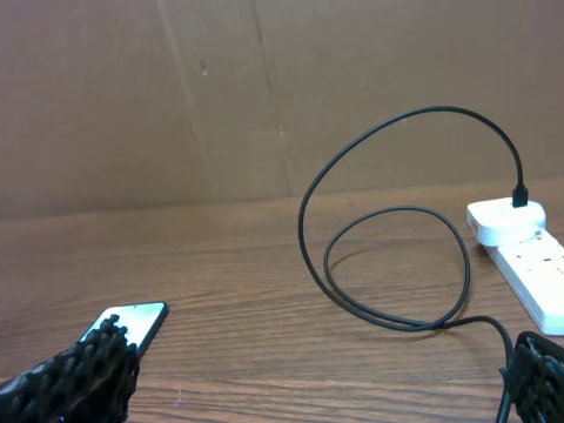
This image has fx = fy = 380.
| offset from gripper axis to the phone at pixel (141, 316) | Left: 19.8 cm, down: 19.7 cm |
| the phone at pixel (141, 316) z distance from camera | 39.9 cm |
